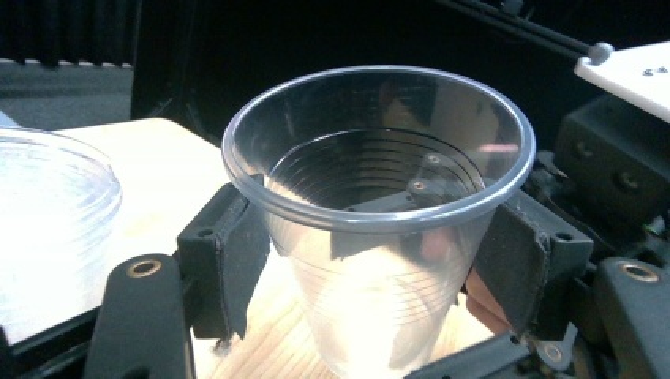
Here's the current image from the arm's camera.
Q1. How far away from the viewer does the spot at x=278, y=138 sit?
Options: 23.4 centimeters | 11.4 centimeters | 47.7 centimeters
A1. 11.4 centimeters

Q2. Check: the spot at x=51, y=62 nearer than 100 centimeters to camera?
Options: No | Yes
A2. No

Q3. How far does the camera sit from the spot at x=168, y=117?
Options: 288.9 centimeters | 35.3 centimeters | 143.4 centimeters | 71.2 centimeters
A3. 143.4 centimeters

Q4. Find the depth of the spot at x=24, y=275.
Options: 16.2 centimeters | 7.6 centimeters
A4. 7.6 centimeters

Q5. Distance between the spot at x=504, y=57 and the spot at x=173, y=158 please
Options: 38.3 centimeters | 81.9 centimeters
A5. 81.9 centimeters

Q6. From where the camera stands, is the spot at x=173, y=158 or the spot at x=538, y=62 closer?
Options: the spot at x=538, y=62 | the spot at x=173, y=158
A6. the spot at x=173, y=158

